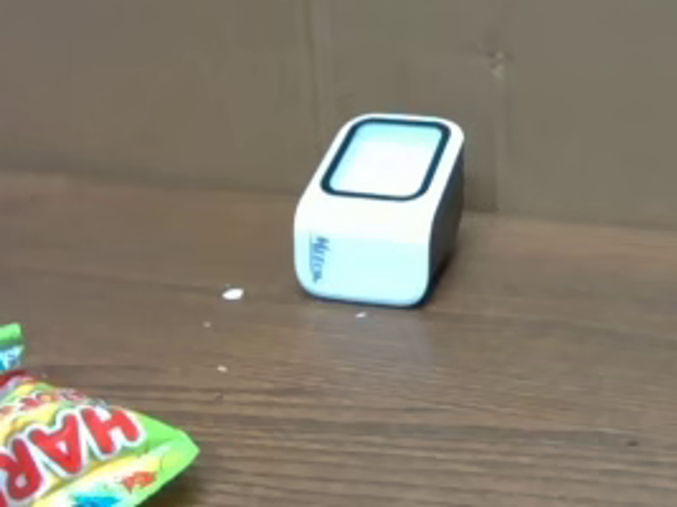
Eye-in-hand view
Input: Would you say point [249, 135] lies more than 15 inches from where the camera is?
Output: Yes.
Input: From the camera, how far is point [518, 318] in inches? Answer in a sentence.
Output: The range from the camera to point [518, 318] is 19.6 inches.
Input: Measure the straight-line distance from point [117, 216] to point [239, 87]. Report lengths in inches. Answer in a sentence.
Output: Measured point to point, point [117, 216] and point [239, 87] are 5.5 inches apart.
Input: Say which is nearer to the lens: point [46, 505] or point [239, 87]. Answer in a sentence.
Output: Between point [46, 505] and point [239, 87], the lens is nearest to point [46, 505].
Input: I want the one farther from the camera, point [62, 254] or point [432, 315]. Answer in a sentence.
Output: In terms of distance to the camera, between point [62, 254] and point [432, 315] the larger belongs to point [62, 254].
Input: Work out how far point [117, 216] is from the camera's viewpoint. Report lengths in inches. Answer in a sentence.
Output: The range from the camera to point [117, 216] is 27.6 inches.
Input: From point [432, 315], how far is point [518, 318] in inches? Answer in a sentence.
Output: In the real scene, point [432, 315] and point [518, 318] are separated by 2.1 inches, point to point.
